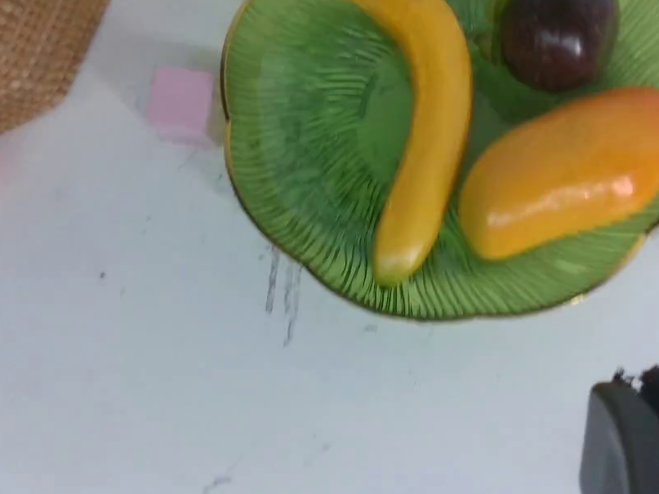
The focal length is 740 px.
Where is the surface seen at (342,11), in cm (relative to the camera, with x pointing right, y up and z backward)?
(0.8, 13.6, -42.9)

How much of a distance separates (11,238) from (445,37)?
280 millimetres

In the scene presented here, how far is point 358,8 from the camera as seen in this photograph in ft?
1.398

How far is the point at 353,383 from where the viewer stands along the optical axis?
1.340 feet

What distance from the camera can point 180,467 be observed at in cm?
41.3

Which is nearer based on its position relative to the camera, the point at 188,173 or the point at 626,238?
the point at 626,238

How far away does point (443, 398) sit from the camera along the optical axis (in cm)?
40.0

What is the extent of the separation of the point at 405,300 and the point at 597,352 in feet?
0.359

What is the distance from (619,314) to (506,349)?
0.205ft

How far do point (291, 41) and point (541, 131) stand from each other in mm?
155

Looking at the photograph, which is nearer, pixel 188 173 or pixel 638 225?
pixel 638 225

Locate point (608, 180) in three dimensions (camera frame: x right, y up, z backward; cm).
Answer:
(12.8, 3.0, -33.9)

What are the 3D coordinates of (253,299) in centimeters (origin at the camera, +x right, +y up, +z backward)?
(-4.4, -3.0, -42.5)

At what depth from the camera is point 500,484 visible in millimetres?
388

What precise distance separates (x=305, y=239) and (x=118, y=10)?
7.88 inches

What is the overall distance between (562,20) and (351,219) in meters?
0.150

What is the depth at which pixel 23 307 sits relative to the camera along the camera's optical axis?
17.42 inches

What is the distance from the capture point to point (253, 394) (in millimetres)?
415

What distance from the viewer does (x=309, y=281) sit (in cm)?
42.3

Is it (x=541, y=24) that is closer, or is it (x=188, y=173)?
(x=541, y=24)

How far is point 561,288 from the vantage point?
35.8 centimetres
